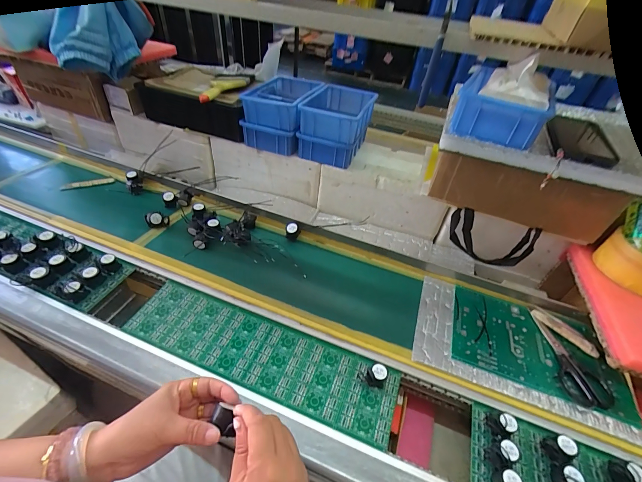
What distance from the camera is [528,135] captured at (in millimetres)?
446

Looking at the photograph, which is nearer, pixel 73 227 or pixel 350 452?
pixel 350 452

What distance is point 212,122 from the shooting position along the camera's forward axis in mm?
742

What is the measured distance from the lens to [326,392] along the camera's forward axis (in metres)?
0.422

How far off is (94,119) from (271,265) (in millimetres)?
762

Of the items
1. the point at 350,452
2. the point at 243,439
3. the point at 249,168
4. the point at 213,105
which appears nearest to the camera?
the point at 243,439

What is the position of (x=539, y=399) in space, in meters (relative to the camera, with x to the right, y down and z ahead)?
(0.297, 0.214, 0.419)

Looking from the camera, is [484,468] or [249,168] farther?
[249,168]

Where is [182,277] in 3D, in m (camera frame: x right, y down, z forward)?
(-0.240, 0.063, 0.536)

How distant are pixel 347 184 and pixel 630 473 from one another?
603 mm

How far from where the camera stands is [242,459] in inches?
10.31

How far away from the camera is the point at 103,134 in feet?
3.028

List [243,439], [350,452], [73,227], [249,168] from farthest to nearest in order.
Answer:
[249,168] > [73,227] > [350,452] > [243,439]

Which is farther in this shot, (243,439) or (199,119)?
(199,119)

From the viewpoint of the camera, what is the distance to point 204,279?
0.529 m

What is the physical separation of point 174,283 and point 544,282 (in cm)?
75.2

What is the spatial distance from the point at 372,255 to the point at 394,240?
13.8cm

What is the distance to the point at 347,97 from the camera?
0.752 meters

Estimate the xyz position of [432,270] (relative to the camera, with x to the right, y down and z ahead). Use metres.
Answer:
(0.210, 0.055, 0.581)

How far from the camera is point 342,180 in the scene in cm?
70.8

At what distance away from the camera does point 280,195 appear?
81.2 centimetres

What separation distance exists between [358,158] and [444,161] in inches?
8.83

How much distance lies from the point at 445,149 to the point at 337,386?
1.309 ft
